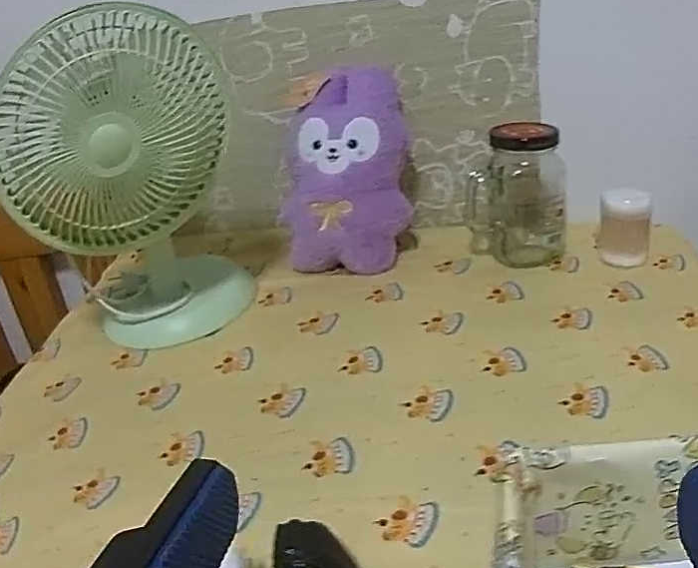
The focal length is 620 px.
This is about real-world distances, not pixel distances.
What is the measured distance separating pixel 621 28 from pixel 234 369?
537 mm

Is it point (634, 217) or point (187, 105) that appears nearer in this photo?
point (187, 105)

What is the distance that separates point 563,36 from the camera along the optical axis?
0.608 m

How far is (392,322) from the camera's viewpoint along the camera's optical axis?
21.88 inches

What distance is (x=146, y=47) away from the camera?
1.447 ft

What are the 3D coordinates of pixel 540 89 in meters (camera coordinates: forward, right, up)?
(0.641, 0.209, 0.220)

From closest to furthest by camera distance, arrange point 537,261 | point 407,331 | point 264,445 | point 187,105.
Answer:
point 264,445
point 187,105
point 407,331
point 537,261

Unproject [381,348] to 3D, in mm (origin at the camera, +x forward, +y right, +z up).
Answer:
(521, 27, -55)

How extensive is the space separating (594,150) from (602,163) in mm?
19

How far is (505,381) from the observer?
454 mm

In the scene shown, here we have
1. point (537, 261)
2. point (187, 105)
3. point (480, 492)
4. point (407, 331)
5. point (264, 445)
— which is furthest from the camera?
point (537, 261)

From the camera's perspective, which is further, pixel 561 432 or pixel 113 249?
pixel 113 249

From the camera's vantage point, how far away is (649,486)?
9.60 inches

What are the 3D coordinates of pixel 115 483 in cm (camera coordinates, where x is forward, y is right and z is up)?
(41.1, -17.5, -14.1)

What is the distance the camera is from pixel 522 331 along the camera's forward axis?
51.3 centimetres

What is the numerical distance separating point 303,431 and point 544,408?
176 mm

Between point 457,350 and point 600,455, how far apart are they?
25.8 cm

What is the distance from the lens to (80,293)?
849 millimetres

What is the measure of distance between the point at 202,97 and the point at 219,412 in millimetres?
252

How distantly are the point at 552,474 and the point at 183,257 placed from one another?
54.2cm

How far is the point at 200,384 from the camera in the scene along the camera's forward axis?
51.1cm

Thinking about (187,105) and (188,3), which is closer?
(187,105)

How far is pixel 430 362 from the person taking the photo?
493mm
